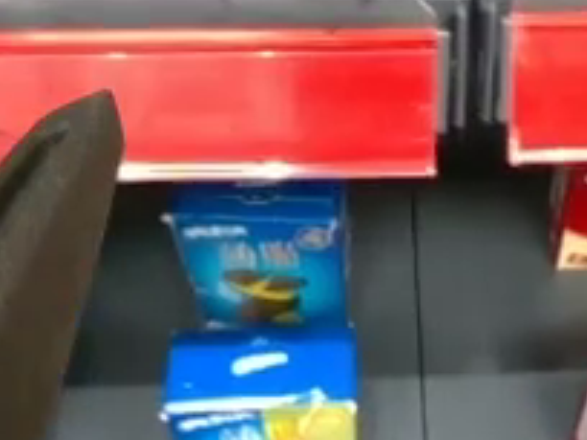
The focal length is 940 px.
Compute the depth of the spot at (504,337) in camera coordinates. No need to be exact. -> 24 in
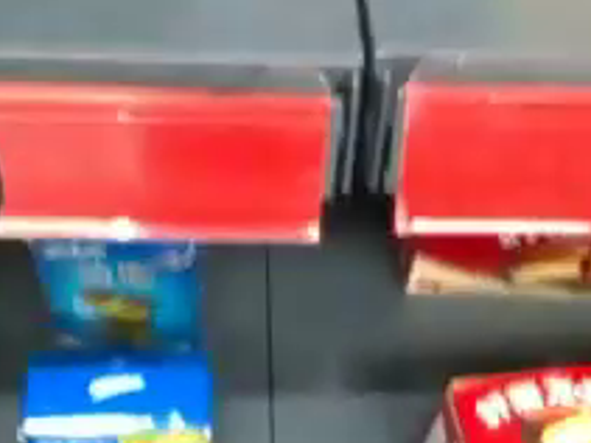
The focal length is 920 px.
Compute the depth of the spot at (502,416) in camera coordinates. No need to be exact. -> 19 in
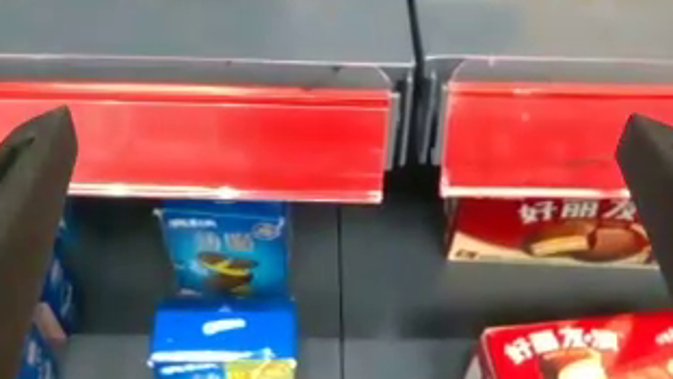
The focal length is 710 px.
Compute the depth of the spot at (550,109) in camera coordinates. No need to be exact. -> 9 in
